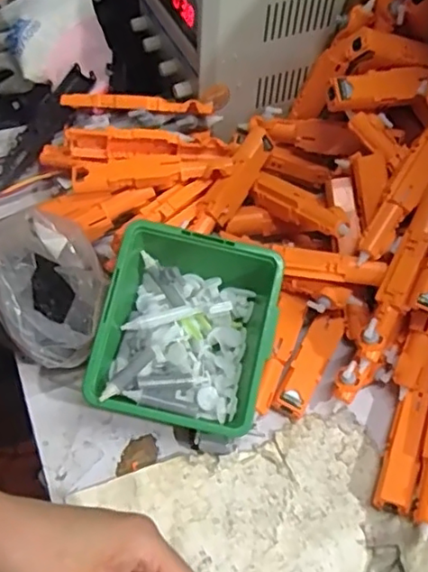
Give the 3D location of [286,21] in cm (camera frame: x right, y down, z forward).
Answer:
(5.3, -19.2, 43.9)

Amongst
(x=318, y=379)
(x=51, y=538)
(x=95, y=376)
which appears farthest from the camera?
(x=318, y=379)

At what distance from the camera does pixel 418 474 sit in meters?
0.388

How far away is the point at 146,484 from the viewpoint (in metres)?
0.393

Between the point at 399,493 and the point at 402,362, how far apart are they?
8.8 cm

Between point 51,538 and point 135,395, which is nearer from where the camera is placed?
point 51,538

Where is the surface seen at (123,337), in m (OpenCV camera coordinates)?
(-0.061, 0.035, 0.410)

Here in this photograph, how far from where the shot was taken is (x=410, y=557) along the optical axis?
0.368 m

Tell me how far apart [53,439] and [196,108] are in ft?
0.851

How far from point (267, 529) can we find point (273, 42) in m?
0.343

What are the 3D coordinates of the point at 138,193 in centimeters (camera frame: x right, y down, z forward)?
(-5.6, -6.9, 45.4)

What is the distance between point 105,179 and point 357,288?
0.653 ft

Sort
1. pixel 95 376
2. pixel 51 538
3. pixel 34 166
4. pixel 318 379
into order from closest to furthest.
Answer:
1. pixel 51 538
2. pixel 95 376
3. pixel 318 379
4. pixel 34 166

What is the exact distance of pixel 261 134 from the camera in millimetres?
475

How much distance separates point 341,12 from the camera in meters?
0.447

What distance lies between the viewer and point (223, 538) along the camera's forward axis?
385 mm

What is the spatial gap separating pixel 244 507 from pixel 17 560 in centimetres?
15.4

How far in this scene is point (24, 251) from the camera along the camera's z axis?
16.13 inches

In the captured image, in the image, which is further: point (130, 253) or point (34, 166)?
point (34, 166)

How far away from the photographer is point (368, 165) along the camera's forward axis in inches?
16.81

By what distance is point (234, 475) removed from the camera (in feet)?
1.320

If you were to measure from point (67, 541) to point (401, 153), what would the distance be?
32.8 centimetres
